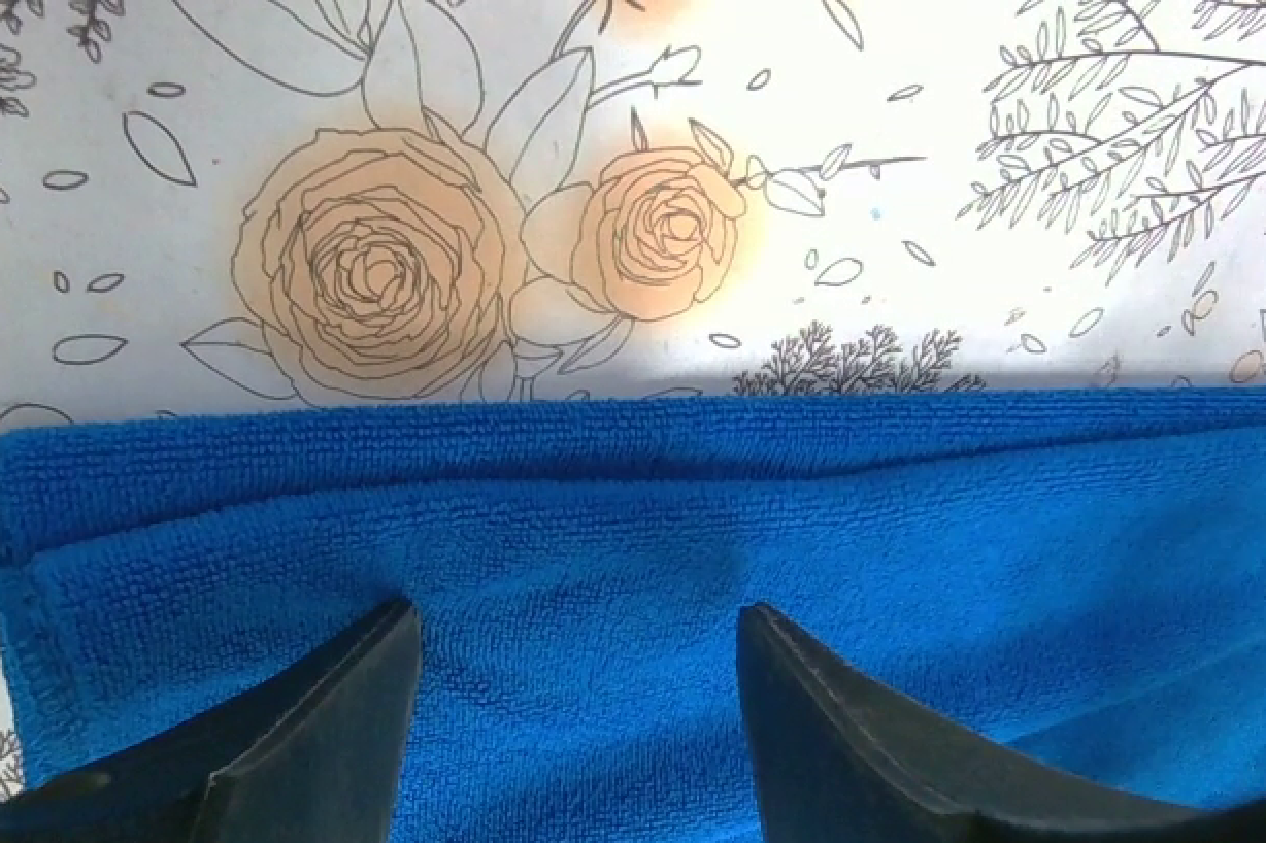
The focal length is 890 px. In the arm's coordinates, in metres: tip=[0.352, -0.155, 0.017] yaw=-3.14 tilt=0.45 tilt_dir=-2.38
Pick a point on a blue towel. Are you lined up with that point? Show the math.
Blue towel: at (1130, 567)
Going straight down, the gripper lands at: (574, 615)
Gap right in the image ≈ 0.130 m
Gap up in the image ≈ -0.020 m (measured parallel to the ground, though from here the point appears above the landing spot)
Image right, in the arm's axes = (cos(yaw), sin(yaw)) = (cos(-3.14), sin(-3.14)) = (-1.000, -0.002)
Image up, in the arm's axes = (-sin(yaw), cos(yaw)) = (0.002, -1.000)
Move = gap right × image right + gap up × image up = 0.130 × (-1.000, -0.002) + (-0.020) × (0.002, -1.000) = (-0.130, 0.020) m
New position = tip + move = (0.352, -0.155) + (-0.130, 0.020) = (0.222, -0.135) m
Distance to move = √((-0.130)² + 0.020²) = 0.132 m
Lined up (within 0.02 m)? 0.132 ≥ 0.02, so no
